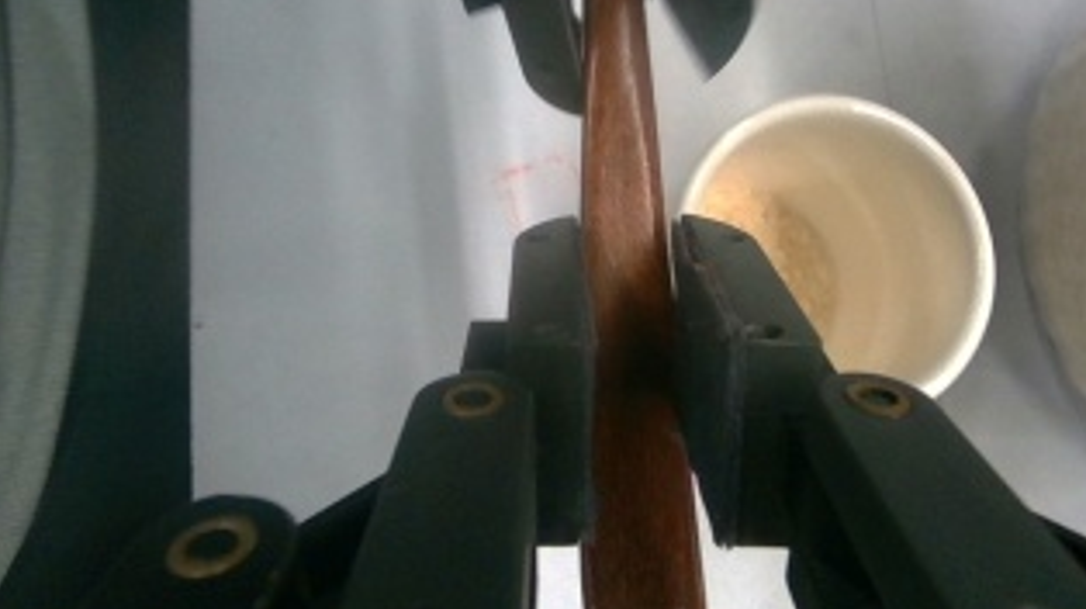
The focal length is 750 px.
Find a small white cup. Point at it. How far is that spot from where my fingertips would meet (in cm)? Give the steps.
Where the fingertips would meet: at (621, 281), depth ≈ 11.2 cm
Small white cup: at (824, 174), depth ≈ 17.6 cm
Ahead = object depth - fingertip depth = 17.6 - 11.2 = 6.4 cm
Right of the fingertips ≈ 5.3 cm
Down from the fingertips ≈ -2.1 cm
Total distance = √(ahead² + right² + down²) = √(6.4² + 5.3² + (-2.1)²) = 8.6 cm
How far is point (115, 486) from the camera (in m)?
0.26
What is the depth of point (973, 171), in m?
0.22
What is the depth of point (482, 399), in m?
0.07
